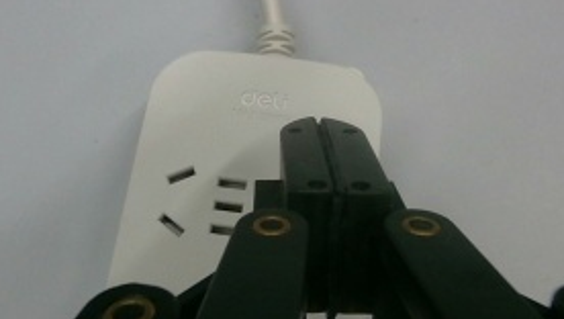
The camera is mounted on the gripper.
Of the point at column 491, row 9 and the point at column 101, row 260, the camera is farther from the point at column 491, row 9.
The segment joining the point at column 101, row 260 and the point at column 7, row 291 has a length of 3.2 centimetres.
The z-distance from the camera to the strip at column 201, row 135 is 13.1 centimetres.
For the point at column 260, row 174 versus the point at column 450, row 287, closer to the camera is the point at column 450, row 287.
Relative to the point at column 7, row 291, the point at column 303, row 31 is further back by 2.9 centimetres.
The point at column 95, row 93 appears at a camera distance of 16.9 centimetres.
